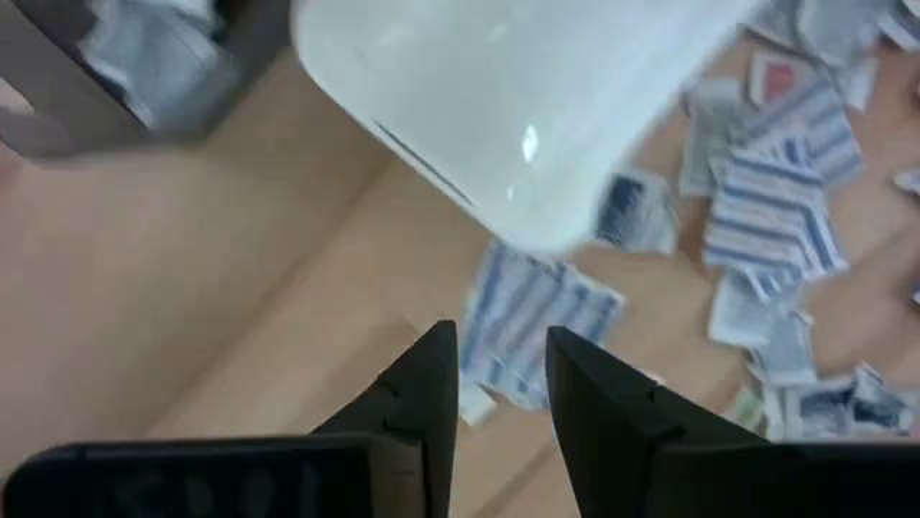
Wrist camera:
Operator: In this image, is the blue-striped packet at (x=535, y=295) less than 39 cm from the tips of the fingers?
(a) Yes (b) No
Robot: a
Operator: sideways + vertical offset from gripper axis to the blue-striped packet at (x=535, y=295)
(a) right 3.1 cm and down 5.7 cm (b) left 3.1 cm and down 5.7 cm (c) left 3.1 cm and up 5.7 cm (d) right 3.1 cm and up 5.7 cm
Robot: a
